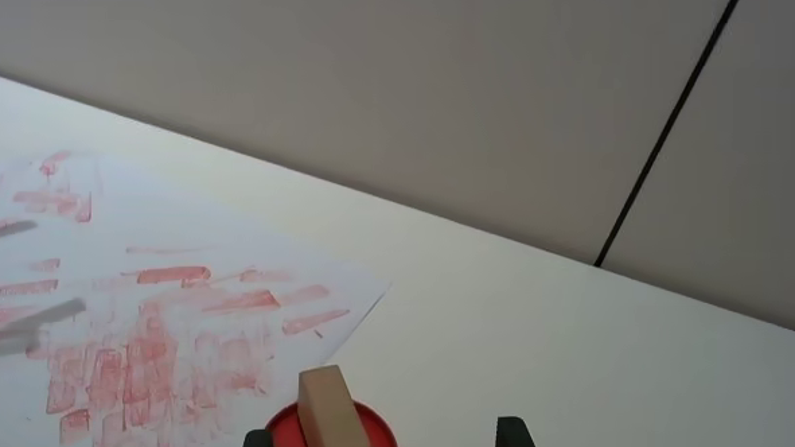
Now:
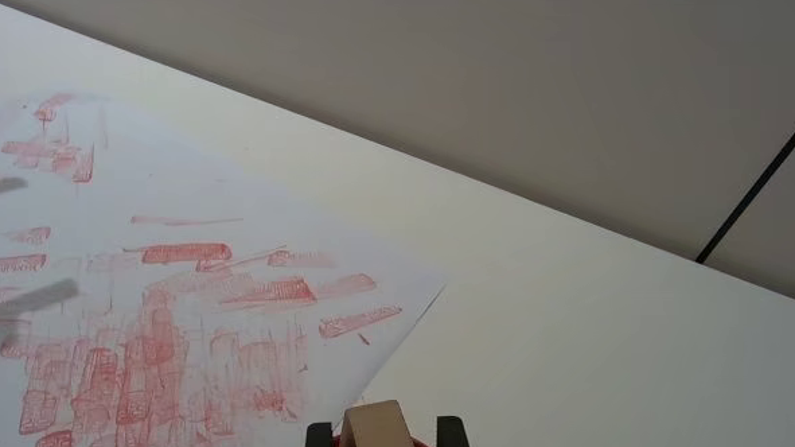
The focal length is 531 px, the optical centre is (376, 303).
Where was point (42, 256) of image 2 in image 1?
[54, 281]
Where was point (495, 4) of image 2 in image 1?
[414, 69]
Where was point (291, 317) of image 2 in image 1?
[259, 320]
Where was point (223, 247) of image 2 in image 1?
[204, 268]
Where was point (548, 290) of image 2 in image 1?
[470, 292]
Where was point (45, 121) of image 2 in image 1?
[48, 174]
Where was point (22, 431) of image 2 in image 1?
[48, 411]
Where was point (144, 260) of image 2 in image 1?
[139, 281]
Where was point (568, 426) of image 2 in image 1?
[483, 393]
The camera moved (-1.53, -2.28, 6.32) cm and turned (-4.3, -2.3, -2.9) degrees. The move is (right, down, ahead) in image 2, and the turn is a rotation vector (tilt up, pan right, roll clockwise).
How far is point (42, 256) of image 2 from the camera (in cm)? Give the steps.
In image 1: (54, 281)
Lens distortion: small
With the camera's turn undone = (54, 281) rotated by (4.3, 2.3, 2.9) degrees = (83, 226)
Disparity in x = 83 - 42 = 41 px
Pixels from centre = 83 - 376 = -293 px
Depth = (focal length * move right - pixels from centre * move ahead) / disparity = (531 * (-1.53) - (-293) * 6.32) / 41 = (-812.43 - (-1851.76)) / 41 = 1039.33 / 41 = 25.3 cm
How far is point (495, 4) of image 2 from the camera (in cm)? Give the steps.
In image 1: (414, 69)
Lens distortion: small
With the camera's turn undone = (414, 69) rotated by (4.3, 2.3, 2.9) degrees = (451, 21)
Disparity in x = 451 - 495 = -44 px
Pixels from centre = 451 - 376 = 75 px
Depth = (focal length * move right - pixels from centre * move ahead) / disparity = (531 * (-1.53) - 75 * 6.32) / (-44) = (-812.43 - 474) / (-44) = -1286.43 / (-44) = 29.2 cm
